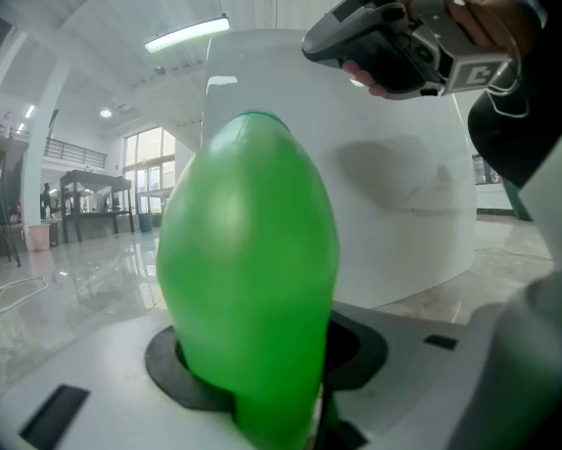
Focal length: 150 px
Prompt: Is the camera more than 30 ft away from the spot at (179, 128)?
(A) Yes (B) No
Response: B

Prompt: Which is closest to the camera between the spot at (147, 230) and the spot at (141, 141)?
(A) the spot at (141, 141) (B) the spot at (147, 230)
Response: B

Prompt: Depth of the spot at (193, 109) from the viewer?
(A) 2 ft (B) 10 ft (C) 1 ft (D) 5 ft
Response: B

Prompt: Ranking the spot at (195, 119) and the spot at (151, 103) by distance from the camera, which comes out farther?
(A) the spot at (151, 103) (B) the spot at (195, 119)
Response: B

Prompt: What's the z-distance of the spot at (176, 131) from the camera?
(A) 7 ft (B) 12 ft
Response: B

Prompt: Any idea how far the spot at (147, 230) is from the spot at (195, 119)?
(A) 11 ft (B) 6 ft (C) 3 ft
Response: A

